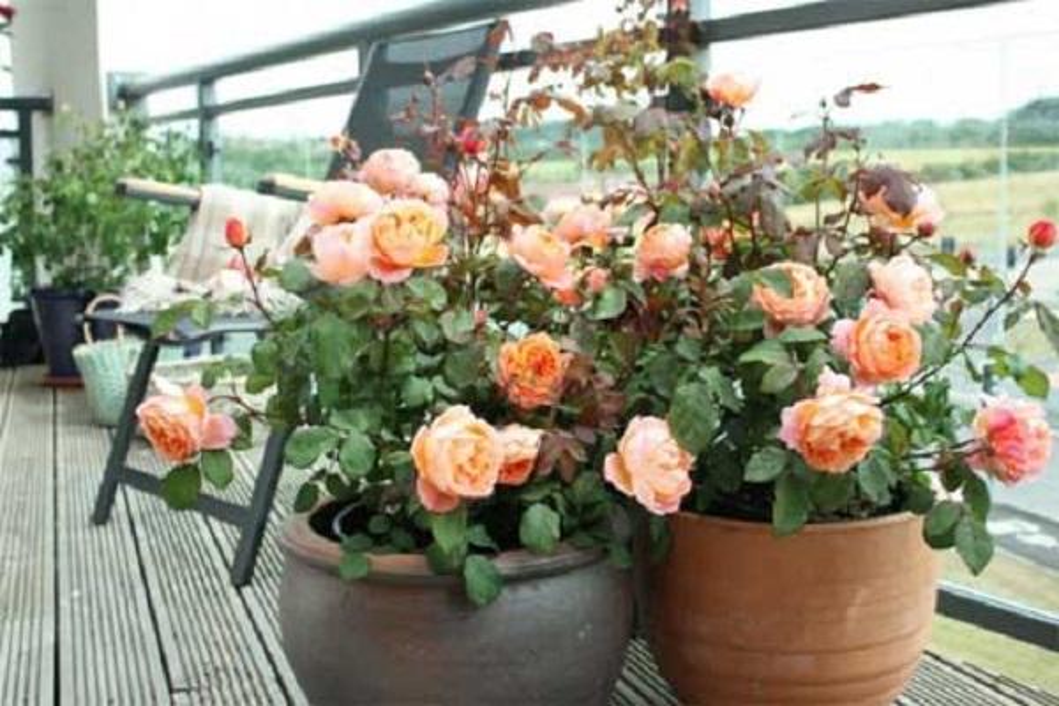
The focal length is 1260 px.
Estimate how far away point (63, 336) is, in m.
4.54
